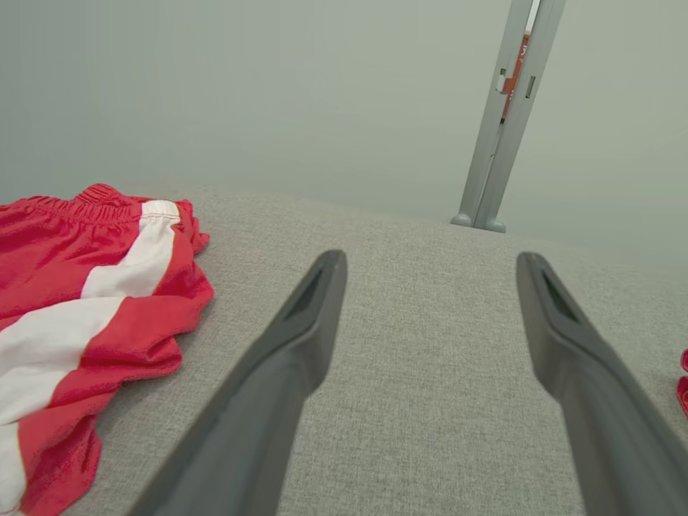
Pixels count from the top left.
closer one (the spot at (511, 8), the spot at (686, 293)) - the spot at (686, 293)
the spot at (682, 71) distance from lens - 0.58m
depth reading for the spot at (467, 278) - 0.35m
the spot at (665, 361) observed depth - 0.28m
the spot at (489, 92) z-depth - 0.65m
